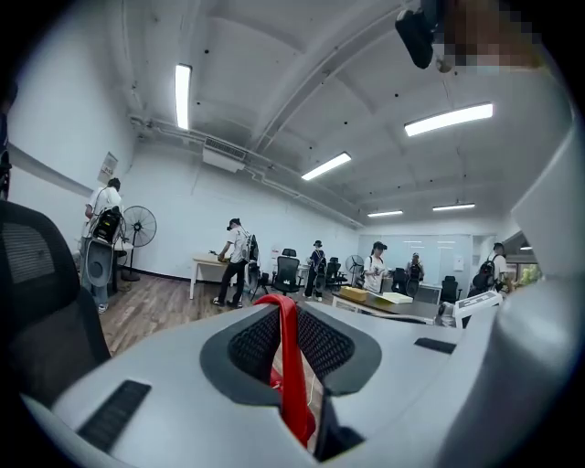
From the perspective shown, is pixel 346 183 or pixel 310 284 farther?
pixel 346 183

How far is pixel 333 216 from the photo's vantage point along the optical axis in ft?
18.12

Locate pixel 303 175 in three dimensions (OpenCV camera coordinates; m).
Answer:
(0.281, -1.341, 2.993)

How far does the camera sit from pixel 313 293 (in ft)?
11.72

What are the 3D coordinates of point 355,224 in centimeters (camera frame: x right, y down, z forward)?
(302.9, -48.9, 613.7)

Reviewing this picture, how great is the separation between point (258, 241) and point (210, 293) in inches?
70.78

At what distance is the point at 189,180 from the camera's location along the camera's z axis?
277.6 cm

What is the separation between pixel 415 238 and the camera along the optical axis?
4115 millimetres

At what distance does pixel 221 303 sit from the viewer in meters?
2.14

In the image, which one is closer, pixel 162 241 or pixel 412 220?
pixel 162 241

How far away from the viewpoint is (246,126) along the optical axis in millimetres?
2207

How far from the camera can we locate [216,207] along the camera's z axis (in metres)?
3.16

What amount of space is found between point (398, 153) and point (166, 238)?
227.03 inches

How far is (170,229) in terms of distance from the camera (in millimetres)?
2577

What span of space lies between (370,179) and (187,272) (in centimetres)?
582.4

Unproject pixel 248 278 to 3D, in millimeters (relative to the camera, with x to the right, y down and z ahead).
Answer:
(-705, 725, 2185)

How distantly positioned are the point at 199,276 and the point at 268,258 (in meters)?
1.88

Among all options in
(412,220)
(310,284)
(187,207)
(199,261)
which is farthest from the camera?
(412,220)

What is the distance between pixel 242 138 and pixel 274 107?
128.6 cm

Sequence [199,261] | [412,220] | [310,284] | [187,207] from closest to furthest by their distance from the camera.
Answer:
[199,261]
[187,207]
[310,284]
[412,220]

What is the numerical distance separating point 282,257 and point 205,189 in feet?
8.32

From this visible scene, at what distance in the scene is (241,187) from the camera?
11.507 ft

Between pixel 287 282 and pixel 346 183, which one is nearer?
pixel 287 282
